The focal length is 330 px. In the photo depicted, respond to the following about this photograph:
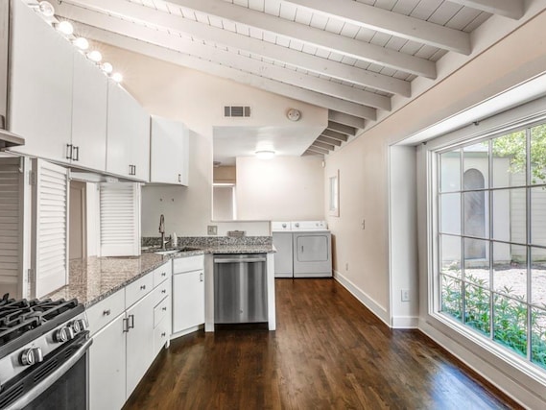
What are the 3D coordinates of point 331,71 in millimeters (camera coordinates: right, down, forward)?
(518, -1185, 2934)

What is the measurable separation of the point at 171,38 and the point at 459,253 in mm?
3379

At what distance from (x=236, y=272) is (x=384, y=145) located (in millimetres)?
2051

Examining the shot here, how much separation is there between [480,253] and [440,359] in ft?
2.99

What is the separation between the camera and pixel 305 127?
4084 mm

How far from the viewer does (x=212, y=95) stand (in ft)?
12.8

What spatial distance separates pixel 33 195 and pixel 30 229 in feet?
0.53

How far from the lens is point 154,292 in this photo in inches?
100

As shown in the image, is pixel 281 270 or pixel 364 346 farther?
pixel 281 270

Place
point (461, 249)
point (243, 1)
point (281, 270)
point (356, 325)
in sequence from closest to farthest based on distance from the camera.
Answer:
point (243, 1) < point (461, 249) < point (356, 325) < point (281, 270)

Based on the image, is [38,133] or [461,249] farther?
[461,249]

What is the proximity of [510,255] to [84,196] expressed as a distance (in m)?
3.25

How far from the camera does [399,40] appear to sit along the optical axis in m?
2.39

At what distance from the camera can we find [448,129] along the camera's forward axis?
2.71 metres

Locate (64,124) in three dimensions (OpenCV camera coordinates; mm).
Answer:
(-1134, -438, 1764)

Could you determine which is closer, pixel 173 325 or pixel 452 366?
pixel 452 366

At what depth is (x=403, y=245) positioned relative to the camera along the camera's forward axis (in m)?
3.40

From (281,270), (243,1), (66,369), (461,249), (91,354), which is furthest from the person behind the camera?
(281,270)

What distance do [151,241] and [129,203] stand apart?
97 centimetres

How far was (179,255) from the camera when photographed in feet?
10.3

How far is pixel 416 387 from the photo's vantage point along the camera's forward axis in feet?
7.48

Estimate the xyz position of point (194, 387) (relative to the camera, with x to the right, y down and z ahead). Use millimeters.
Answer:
(-550, 1272, 2281)

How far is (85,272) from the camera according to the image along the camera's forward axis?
2.22 m
